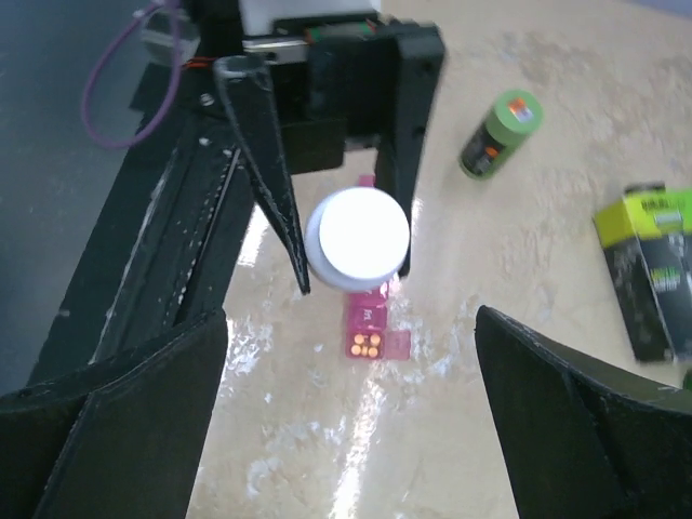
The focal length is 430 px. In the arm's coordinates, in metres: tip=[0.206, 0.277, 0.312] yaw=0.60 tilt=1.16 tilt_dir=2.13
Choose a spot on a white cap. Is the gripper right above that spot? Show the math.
White cap: pixel (357, 231)
Where the gripper would land: (327, 363)
Error right in the picture: about 0.004 m
Error up in the picture: about 0.040 m
Picture right, in the arm's axes = (cos(yaw), sin(yaw)) = (cos(0.60), sin(0.60)) = (0.825, 0.565)
Picture up, in the arm's axes = (-sin(yaw), cos(yaw)) = (-0.565, 0.825)
Move = error right * picture right + error up * picture up = 0.004 * (0.825, 0.565) + 0.040 * (-0.565, 0.825) = (-0.019, 0.035) m
Goal = tip + move = (0.206, 0.277) + (-0.019, 0.035) = (0.187, 0.312) m
Length of the move = sqrt((-0.019)^2 + 0.035^2) = 0.040 m
Lined up (within 0.02 m)? 0.040 >= 0.02, so no
